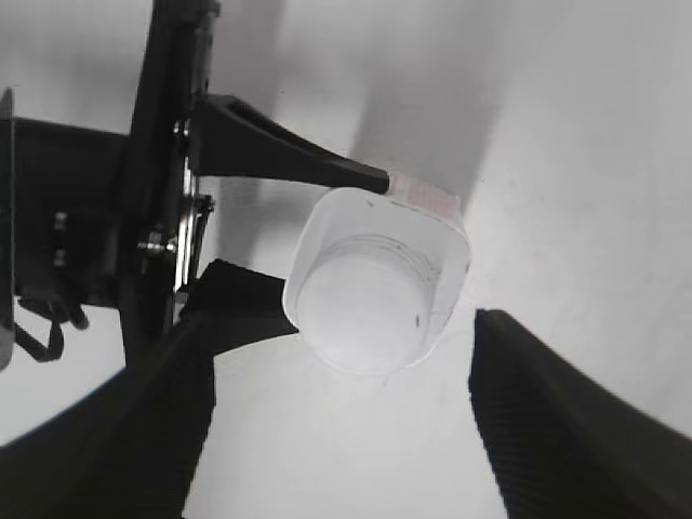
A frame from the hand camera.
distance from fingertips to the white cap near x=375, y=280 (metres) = 0.033
